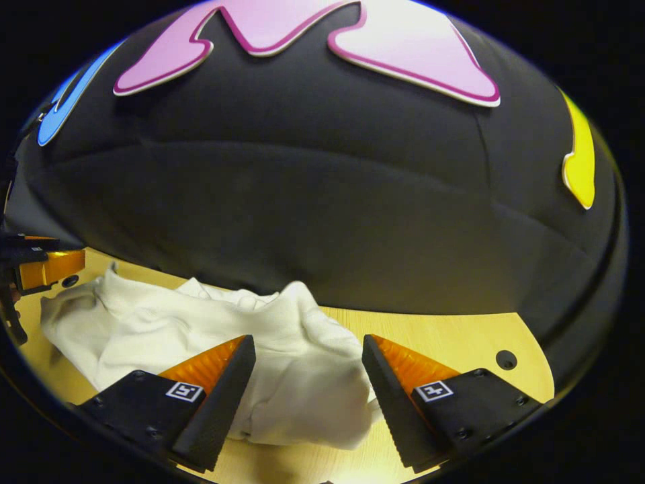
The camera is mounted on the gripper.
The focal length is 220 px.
Distance from camera to the yellow wooden table at (448, 337): does it exceed 20 centimetres? Yes or no? Answer: yes
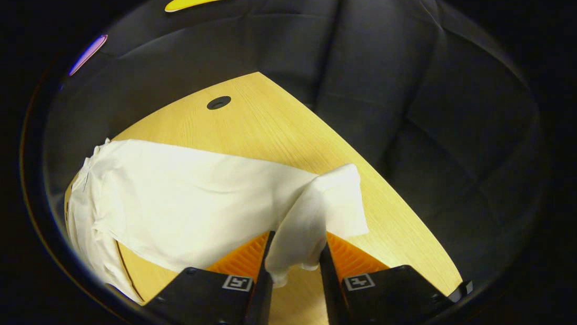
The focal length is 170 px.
Distance from camera to the table at (284, 126): does it exceed 19 centimetres? Yes or no? Answer: yes
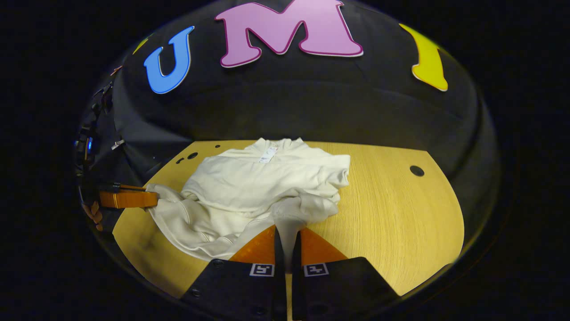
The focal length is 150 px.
Distance from camera to the collar at (281, 144): does it exceed 35 centimetres? Yes or no? Answer: yes
